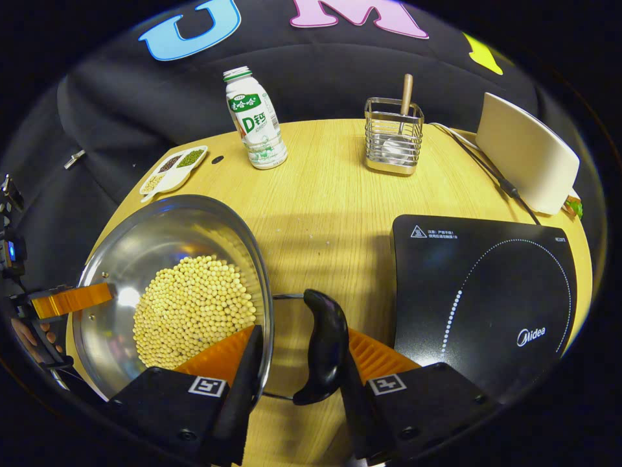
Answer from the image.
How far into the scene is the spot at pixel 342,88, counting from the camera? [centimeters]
43.6
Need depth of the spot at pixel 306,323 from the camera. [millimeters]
168
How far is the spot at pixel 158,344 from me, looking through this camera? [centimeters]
14.4
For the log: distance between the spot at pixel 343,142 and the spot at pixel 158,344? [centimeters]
43.8
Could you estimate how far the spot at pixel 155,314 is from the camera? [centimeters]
16.6
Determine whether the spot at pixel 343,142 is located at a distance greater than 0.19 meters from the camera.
Yep
